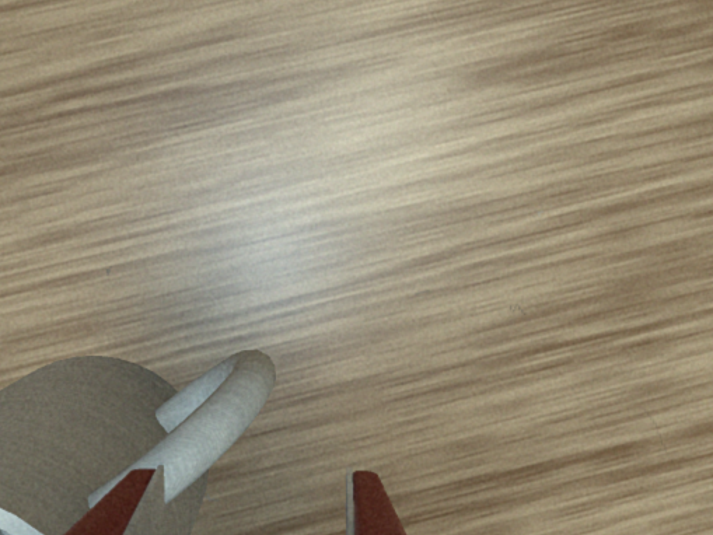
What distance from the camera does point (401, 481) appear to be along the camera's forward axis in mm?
232

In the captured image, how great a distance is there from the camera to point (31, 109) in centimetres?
21.7

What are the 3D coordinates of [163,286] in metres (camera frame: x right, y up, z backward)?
(-0.058, -0.006, -0.223)

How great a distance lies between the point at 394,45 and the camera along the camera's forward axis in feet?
0.73

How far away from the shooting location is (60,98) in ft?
0.71

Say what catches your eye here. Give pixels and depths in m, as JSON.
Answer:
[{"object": "mug", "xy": [63, 461], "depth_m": 0.144}]

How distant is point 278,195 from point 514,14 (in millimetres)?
90

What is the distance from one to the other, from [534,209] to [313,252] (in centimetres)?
6.9

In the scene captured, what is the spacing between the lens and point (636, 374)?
0.23m

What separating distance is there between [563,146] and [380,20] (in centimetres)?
6.8

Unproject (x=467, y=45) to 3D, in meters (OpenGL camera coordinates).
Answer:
(0.033, 0.067, -0.224)

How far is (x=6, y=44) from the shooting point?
8.48 inches

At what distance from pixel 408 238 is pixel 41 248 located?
0.358ft

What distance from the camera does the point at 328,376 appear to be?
8.99 inches

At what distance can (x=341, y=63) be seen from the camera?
0.728ft
